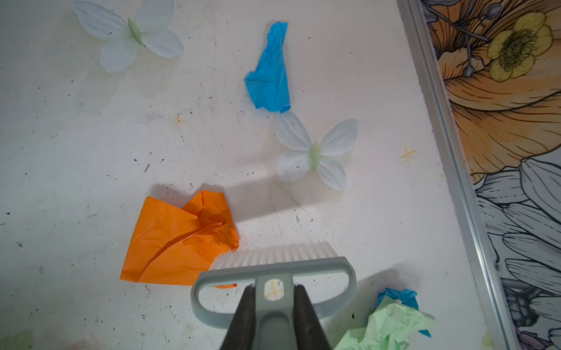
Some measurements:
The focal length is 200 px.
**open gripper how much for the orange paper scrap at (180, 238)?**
roughly 73 millimetres

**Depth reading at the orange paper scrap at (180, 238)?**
roughly 192 millimetres

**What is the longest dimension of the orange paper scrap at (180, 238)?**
roughly 103 millimetres

